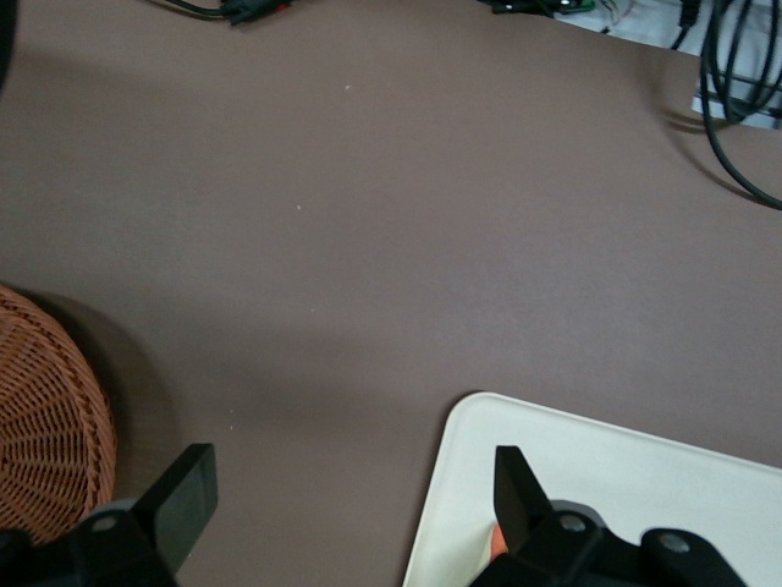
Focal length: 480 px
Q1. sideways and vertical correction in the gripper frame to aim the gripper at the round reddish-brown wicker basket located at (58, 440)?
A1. Left: 262 mm and down: 99 mm.

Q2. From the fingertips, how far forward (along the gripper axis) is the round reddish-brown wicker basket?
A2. ~210 mm.

